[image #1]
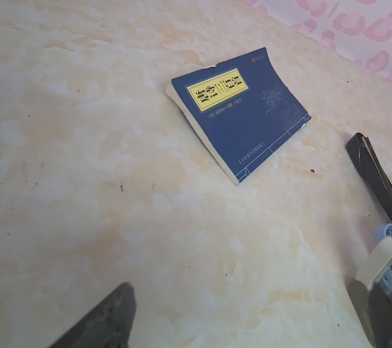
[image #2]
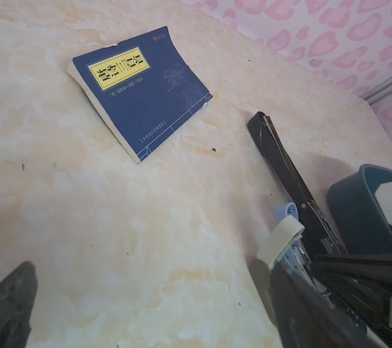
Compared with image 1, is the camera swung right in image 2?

yes

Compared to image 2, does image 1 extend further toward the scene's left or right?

left

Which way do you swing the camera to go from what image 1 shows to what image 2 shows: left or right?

right

